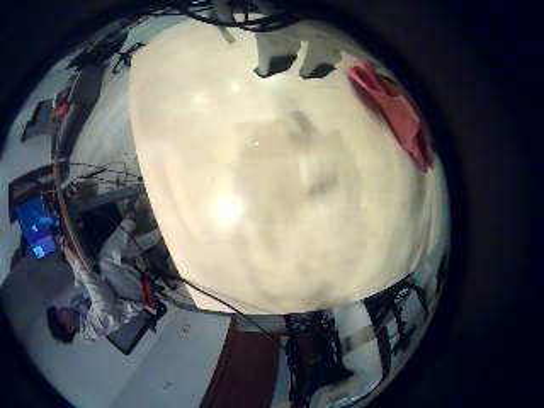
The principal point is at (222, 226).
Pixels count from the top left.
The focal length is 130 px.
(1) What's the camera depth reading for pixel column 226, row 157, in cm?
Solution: 16.3 centimeters
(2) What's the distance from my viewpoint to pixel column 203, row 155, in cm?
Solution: 17.1 centimeters
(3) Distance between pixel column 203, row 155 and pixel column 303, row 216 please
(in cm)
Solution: 17.0 centimeters
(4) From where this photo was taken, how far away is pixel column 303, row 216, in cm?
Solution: 16.3 centimeters
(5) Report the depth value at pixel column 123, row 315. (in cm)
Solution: 66.5 centimeters
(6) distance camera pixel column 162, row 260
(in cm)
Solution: 136.5 centimeters
